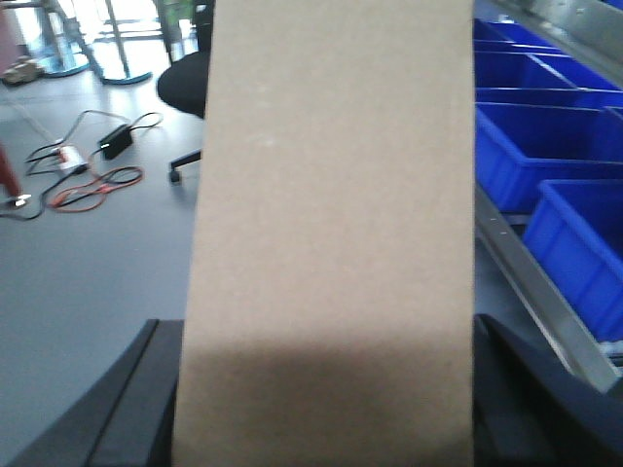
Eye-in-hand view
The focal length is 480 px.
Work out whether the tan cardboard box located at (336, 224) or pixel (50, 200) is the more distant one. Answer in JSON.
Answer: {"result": "pixel (50, 200)"}
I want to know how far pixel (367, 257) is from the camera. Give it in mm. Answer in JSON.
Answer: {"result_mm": 80}
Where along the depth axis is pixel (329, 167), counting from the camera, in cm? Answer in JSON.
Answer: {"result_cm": 8}
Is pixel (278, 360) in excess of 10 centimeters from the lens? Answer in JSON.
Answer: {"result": false}
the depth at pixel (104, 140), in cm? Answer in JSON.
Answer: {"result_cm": 203}
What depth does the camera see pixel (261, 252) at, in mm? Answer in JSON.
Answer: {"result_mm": 80}
